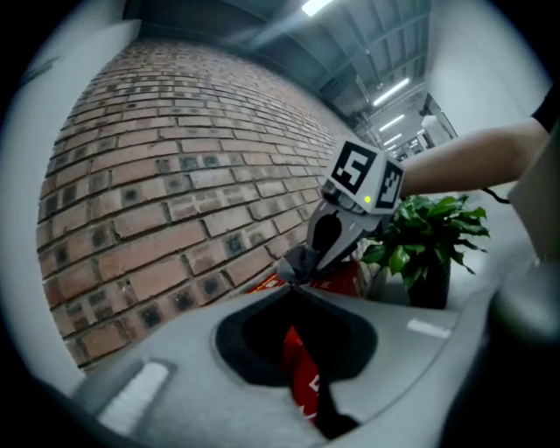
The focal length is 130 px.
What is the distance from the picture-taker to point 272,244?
0.359m

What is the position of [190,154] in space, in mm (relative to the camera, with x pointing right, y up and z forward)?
(-253, 180, 286)

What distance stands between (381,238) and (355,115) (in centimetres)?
373.0

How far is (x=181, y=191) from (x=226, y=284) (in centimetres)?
23.3

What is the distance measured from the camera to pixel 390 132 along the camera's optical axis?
341.1 centimetres

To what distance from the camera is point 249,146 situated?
0.427 meters

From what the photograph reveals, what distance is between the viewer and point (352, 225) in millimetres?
166

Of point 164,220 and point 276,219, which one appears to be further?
point 276,219

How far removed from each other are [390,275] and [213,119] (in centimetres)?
138.7

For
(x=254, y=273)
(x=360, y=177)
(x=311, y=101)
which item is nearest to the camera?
(x=360, y=177)

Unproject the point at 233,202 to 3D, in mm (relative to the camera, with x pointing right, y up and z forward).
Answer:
(-134, 50, 326)

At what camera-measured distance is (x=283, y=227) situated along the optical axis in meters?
0.403

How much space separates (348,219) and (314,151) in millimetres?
720

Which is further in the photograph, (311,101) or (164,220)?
(311,101)

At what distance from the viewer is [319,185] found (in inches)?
24.81

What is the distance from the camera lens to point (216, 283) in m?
0.242

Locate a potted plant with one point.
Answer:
[428,235]

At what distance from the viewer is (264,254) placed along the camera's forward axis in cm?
33.5
